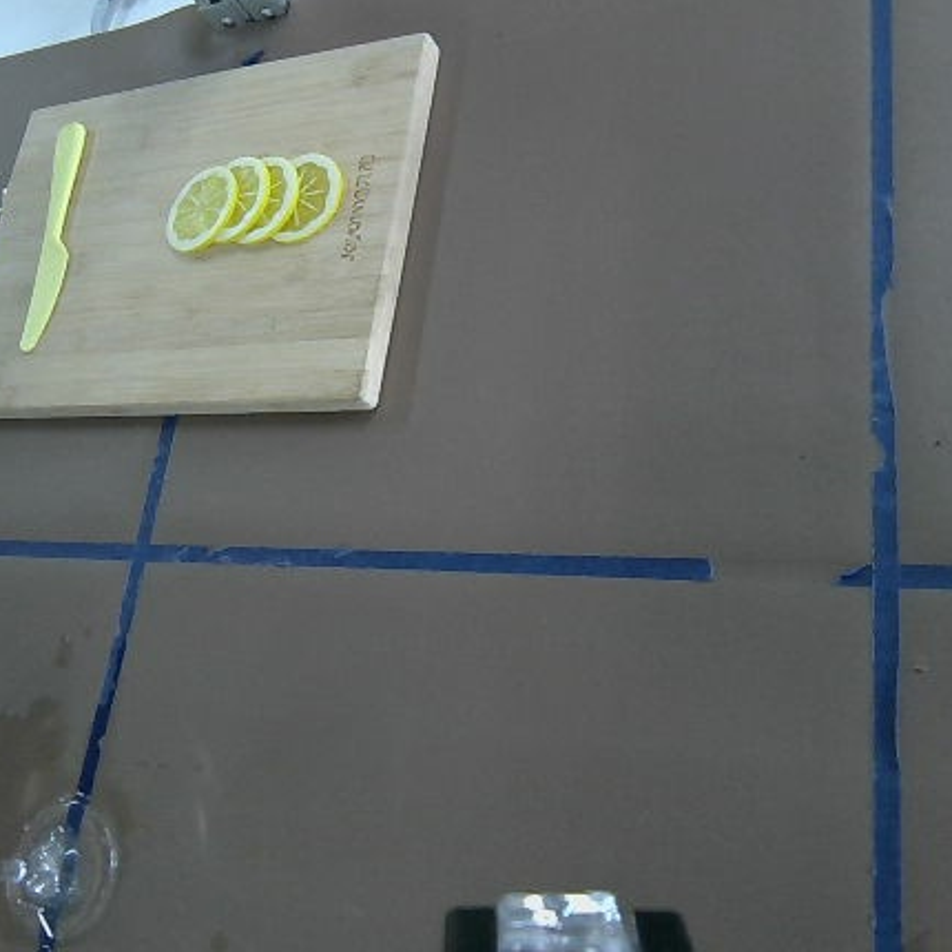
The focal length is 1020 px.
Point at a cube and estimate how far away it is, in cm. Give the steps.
Position in the image: (556, 913)
Endpoints: (497, 921), (629, 921)
Span in the image = 629 − 497 = 132 px
Real span ≈ 1.9 cm
Distance from the camera = focal length × real span ÷ span in the image = 1020 × 1.9 ÷ 132 = 14.7 cm
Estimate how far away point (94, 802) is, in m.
0.535
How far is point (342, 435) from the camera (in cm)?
55.7
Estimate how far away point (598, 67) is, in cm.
57.7
